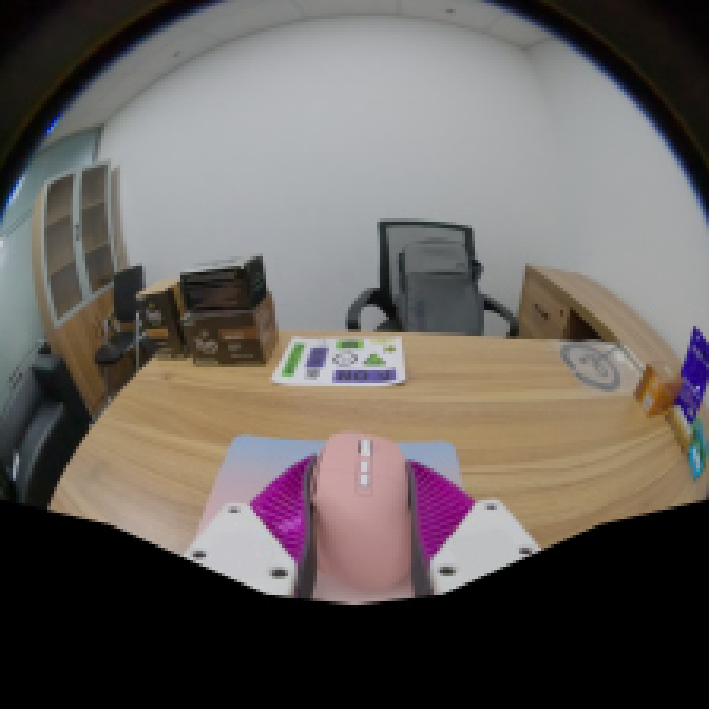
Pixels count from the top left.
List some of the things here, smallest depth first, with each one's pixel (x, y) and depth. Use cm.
1. black box: [235, 283], 39.0 cm
2. brown cardboard box: [163, 305], 42.5 cm
3. brown cardboard box: [213, 337], 42.9 cm
4. white sticker sheet: [359, 359], 45.7 cm
5. gray backpack: [438, 280], 99.6 cm
6. black office chair: [428, 273], 100.3 cm

